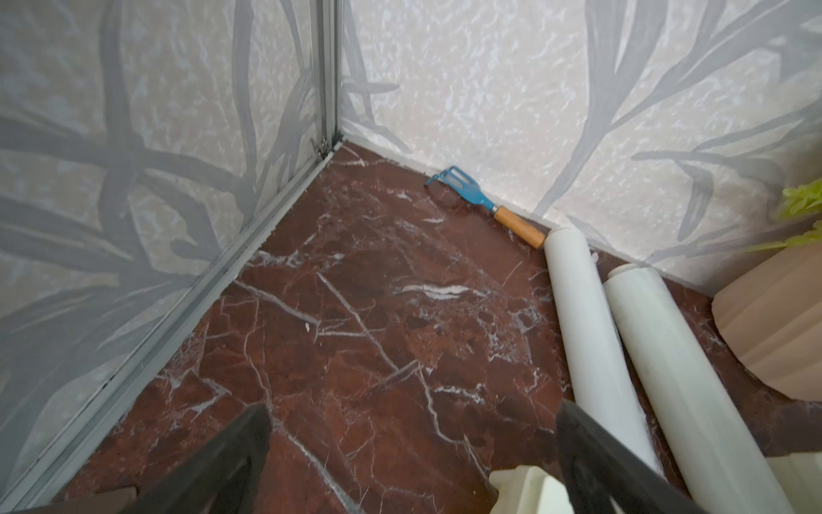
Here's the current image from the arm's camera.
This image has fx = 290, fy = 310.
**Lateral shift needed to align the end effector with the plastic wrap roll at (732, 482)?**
29.1 cm to the right

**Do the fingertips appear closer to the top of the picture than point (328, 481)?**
yes

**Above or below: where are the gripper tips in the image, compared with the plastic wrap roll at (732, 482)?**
above

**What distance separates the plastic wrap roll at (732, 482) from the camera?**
approximately 25.9 cm

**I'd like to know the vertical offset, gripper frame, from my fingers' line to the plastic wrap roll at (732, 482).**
20.0 cm down

